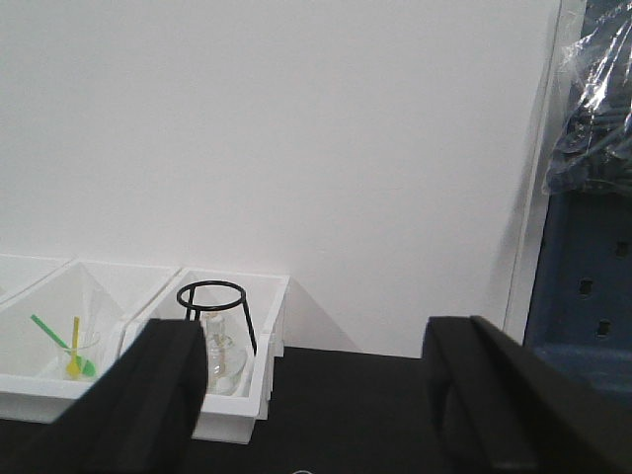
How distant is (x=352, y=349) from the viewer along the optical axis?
726 millimetres

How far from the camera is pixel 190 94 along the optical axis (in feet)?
2.13

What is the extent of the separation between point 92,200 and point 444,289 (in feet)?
1.69

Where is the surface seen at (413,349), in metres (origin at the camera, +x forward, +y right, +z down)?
(0.719, 0.147, 0.189)

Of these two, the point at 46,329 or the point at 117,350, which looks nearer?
the point at 117,350

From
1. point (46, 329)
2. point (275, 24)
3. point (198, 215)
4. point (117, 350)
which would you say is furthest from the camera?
point (198, 215)

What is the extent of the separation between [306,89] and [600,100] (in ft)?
1.13

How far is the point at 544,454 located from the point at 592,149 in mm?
557

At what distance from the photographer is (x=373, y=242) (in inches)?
26.90

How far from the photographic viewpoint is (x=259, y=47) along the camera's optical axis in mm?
629

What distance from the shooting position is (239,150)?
2.178 ft

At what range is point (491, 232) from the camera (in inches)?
26.34

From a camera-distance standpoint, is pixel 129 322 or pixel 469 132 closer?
pixel 129 322

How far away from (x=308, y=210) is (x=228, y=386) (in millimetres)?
250

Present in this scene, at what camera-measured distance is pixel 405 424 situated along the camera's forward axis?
1.885 ft

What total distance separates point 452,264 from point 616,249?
0.20 m

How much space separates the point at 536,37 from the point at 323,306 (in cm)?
45.2

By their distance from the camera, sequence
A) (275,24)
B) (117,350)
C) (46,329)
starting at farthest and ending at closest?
1. (275,24)
2. (46,329)
3. (117,350)

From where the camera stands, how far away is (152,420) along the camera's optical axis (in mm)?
79

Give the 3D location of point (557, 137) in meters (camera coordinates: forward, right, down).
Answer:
(0.569, 0.283, -0.096)

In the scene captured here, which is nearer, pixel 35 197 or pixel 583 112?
pixel 583 112

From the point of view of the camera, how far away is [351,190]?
0.67m

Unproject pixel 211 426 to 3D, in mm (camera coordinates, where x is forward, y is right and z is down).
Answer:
(518, -107, 217)
